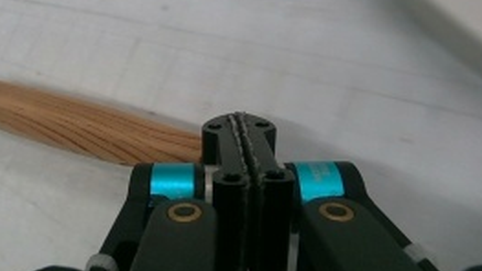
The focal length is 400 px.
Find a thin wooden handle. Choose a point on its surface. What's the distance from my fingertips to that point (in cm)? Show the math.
Where the fingertips would meet: at (225, 156), depth ≈ 11.2 cm
Thin wooden handle: at (81, 127), depth ≈ 11.3 cm
Forward = object depth - fingertip depth = 11.3 - 11.2 = 0.1 cm
Right of the fingertips ≈ -4.1 cm
Down from the fingertips ≈ -0.8 cm
Total distance = sqrt(forward^2 + right^2 + down^2) = sqrt(0.1^2 + (-4.1)^2 + (-0.8)^2) = 4.2 cm
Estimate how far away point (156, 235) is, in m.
0.06
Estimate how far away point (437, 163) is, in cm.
8.6
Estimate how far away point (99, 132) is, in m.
0.11
